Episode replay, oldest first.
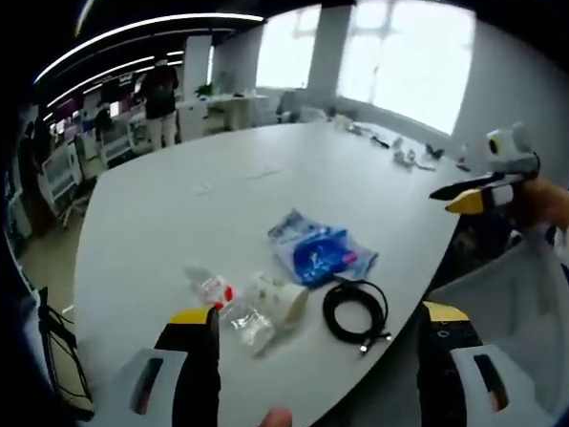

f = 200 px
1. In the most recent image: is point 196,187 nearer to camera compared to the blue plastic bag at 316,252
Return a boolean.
false
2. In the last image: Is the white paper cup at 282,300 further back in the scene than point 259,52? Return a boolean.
false
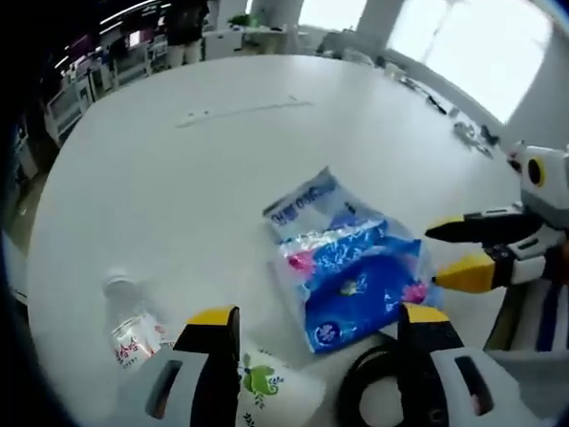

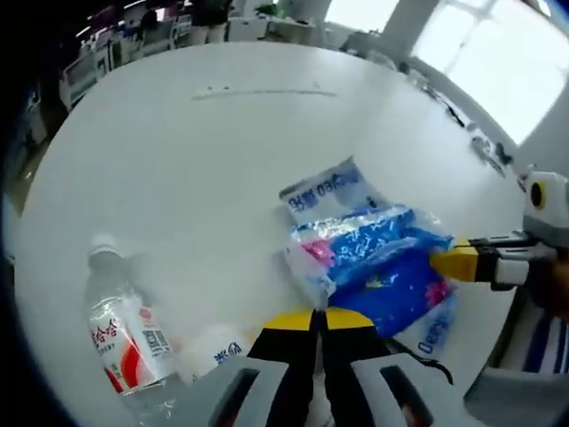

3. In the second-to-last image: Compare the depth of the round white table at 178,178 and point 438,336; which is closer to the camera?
point 438,336
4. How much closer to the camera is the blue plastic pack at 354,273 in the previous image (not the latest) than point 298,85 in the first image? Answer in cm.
297.5 centimetres
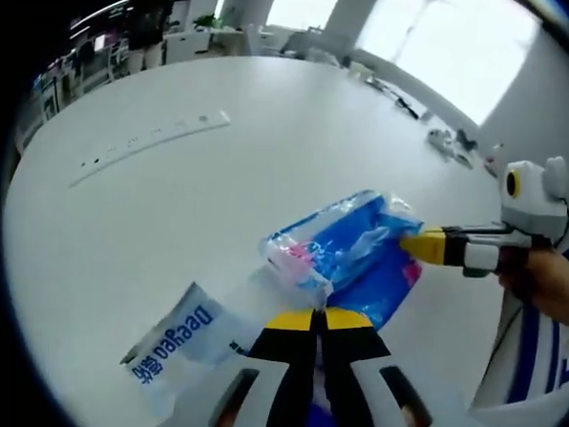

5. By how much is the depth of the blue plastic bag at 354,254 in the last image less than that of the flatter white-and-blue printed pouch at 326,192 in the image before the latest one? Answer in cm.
6.5 centimetres
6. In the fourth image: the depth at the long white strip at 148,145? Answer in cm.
about 24.3 centimetres
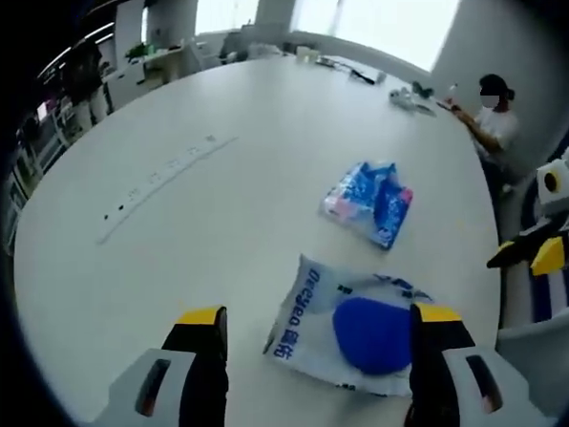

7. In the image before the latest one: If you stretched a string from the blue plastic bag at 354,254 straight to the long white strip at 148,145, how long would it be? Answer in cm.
about 30.8 centimetres
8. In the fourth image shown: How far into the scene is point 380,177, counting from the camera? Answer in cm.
about 30.5 centimetres
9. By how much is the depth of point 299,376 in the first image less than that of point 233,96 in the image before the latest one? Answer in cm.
16.0 centimetres
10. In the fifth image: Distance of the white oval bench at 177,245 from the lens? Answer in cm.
about 21.5 centimetres
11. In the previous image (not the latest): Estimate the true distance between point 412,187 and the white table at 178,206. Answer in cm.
about 36.9 centimetres
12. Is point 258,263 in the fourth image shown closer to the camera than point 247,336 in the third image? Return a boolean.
false
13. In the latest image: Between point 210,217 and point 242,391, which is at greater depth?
point 210,217
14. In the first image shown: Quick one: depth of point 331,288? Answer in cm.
about 33.7 centimetres
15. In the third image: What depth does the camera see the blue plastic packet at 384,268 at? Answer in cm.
about 13.8 centimetres
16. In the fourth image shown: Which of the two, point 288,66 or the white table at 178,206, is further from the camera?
point 288,66
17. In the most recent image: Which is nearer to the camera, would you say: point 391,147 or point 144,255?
point 144,255
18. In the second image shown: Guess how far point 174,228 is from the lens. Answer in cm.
about 20.6 centimetres
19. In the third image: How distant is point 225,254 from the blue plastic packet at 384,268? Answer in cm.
about 12.9 centimetres
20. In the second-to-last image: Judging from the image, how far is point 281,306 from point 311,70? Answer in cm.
about 89.6 centimetres
